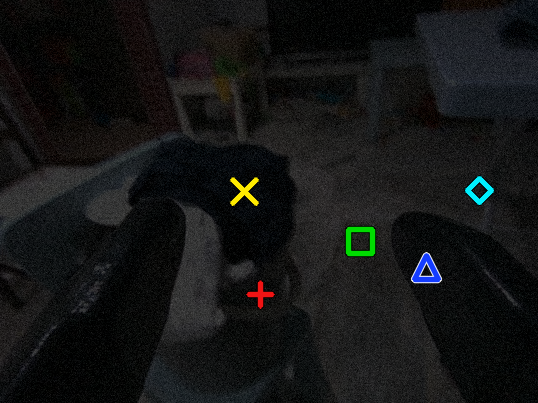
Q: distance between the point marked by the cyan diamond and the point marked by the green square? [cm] 50.7
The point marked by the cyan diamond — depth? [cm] 95.4
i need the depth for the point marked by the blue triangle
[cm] 8.4
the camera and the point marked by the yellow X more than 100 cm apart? no
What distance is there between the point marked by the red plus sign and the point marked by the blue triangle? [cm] 41.4
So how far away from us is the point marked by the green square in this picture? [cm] 136.5
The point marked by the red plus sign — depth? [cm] 47.8
